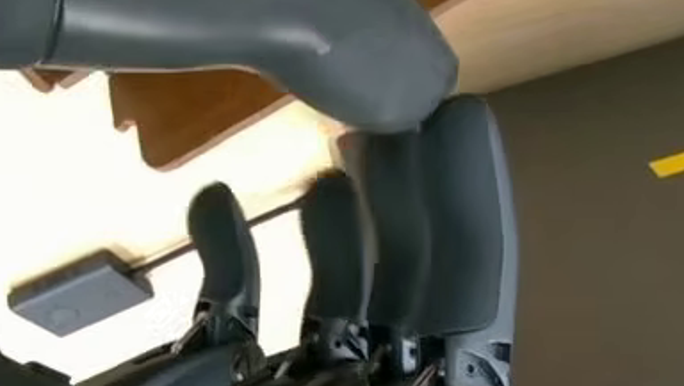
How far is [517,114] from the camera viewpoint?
0.42 metres

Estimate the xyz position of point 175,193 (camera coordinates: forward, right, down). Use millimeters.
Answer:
(465, -95, 1)

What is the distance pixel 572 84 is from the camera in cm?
42.5

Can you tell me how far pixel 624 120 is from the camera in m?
0.39

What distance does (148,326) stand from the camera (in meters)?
0.54

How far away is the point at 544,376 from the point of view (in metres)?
0.28

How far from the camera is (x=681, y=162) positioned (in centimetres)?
35.3

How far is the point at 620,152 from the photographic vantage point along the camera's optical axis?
370 mm

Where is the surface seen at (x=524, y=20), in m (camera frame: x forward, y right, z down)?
(0.405, 0.097, -0.090)

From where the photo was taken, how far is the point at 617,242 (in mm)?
324

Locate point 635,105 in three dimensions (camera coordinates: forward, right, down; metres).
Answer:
(0.396, 0.156, -0.047)

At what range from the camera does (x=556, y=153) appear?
1.254 feet
